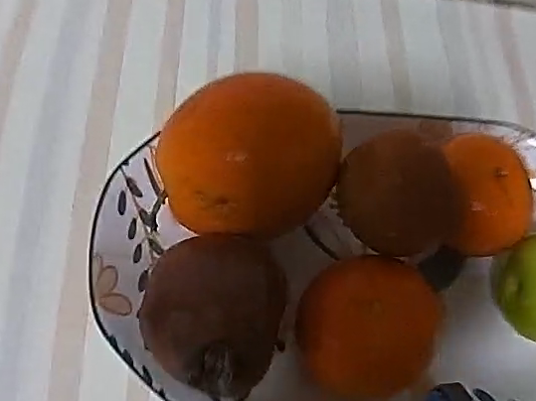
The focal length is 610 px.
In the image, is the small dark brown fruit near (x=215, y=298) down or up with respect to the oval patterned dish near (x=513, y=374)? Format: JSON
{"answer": "up"}
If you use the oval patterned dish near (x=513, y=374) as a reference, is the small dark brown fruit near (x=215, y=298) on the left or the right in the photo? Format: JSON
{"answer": "left"}
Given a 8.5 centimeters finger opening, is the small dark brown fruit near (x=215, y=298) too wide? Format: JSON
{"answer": false}
